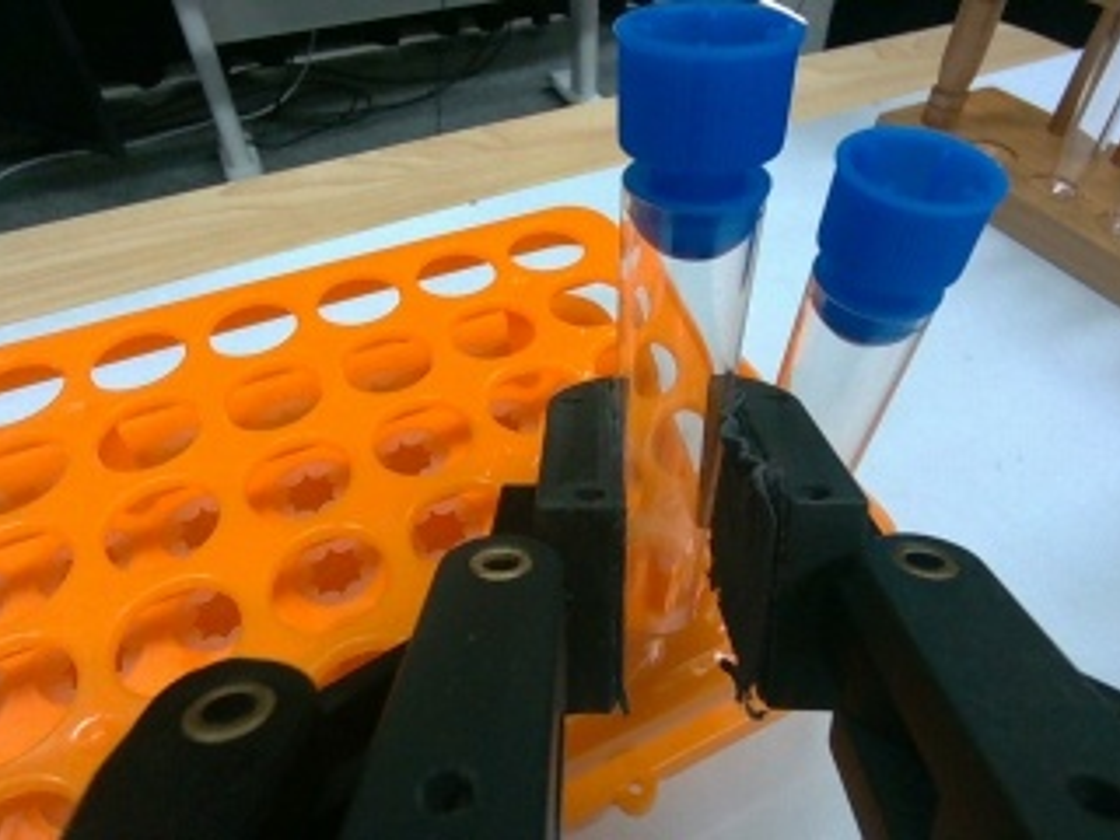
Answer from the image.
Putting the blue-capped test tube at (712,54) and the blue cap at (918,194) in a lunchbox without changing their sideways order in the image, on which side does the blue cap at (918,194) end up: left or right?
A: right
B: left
A
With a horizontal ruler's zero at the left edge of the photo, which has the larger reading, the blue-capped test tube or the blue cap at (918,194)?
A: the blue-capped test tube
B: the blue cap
B
